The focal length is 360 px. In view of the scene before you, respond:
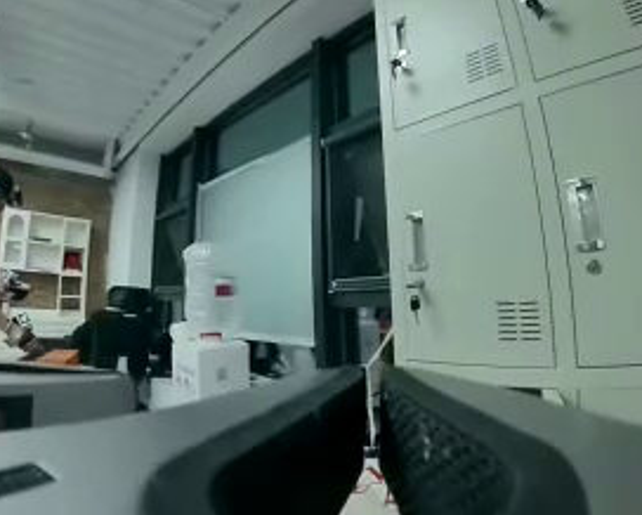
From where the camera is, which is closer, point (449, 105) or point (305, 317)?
point (449, 105)

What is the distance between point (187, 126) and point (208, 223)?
1.012 metres

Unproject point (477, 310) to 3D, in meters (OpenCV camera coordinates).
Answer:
(0.246, 0.091, 0.537)

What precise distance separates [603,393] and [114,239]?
14.805ft

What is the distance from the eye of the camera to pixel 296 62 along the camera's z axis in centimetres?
218.5

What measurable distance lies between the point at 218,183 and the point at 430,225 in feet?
8.264

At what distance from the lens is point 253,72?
2317 millimetres

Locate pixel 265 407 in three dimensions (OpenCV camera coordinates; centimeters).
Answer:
(-1.4, 3.7, 8.8)

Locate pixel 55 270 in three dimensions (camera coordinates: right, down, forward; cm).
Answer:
(-294.2, 24.1, 361.8)

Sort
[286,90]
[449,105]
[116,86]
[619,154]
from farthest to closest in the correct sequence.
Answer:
[116,86]
[286,90]
[449,105]
[619,154]

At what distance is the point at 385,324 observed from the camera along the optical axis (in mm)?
1766

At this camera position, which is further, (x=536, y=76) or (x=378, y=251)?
(x=378, y=251)

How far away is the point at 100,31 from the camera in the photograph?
2.087 metres

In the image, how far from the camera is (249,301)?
94.98 inches

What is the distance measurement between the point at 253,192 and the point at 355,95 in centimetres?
96.6

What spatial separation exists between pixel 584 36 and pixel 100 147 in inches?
198.33

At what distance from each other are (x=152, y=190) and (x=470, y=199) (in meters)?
3.823

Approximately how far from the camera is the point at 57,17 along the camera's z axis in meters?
1.865

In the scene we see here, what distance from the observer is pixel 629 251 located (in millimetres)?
370

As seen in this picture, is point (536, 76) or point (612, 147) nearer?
point (612, 147)

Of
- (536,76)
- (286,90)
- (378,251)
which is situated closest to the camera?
(536,76)

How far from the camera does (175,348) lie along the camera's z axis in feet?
5.735

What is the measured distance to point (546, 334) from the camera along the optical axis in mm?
455
